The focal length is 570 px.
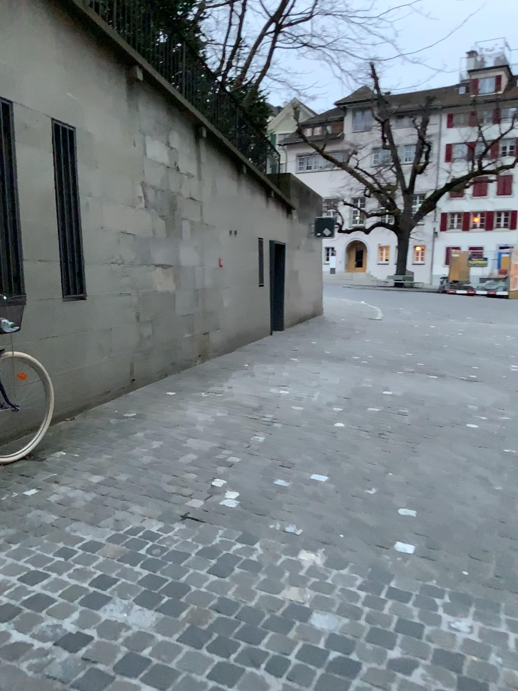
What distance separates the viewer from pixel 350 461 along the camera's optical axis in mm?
3945

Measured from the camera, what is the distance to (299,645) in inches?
78.8

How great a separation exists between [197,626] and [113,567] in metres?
0.54

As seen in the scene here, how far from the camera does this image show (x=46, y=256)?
4.43 meters

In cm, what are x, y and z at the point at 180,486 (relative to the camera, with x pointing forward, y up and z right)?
(335, -87, -45)

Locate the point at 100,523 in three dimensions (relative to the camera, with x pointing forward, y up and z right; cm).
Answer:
(282, -92, -78)

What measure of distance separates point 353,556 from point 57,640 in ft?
4.38

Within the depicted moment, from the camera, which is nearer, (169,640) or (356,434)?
(169,640)

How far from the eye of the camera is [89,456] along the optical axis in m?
3.76

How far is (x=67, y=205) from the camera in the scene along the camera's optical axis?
4750 millimetres

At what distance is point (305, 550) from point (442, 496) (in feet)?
3.78

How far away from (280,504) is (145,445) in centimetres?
127

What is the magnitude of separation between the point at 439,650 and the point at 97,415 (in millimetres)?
3342

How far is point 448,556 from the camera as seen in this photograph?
2707mm

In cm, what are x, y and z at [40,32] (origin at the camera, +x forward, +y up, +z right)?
(447, 239, -170)

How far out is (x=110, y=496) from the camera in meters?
3.14

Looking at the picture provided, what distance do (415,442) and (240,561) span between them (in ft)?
7.57

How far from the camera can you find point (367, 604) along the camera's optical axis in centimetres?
227

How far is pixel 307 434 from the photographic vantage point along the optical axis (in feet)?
14.8
